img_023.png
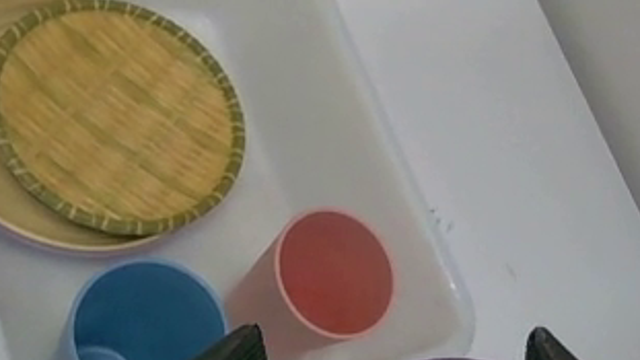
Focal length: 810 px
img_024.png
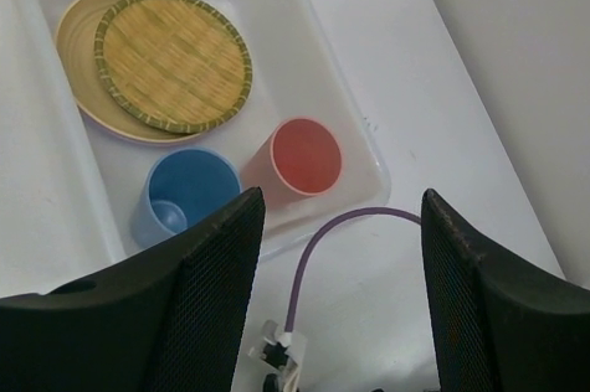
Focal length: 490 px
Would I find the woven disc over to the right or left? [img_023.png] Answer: left
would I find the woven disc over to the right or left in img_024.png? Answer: left
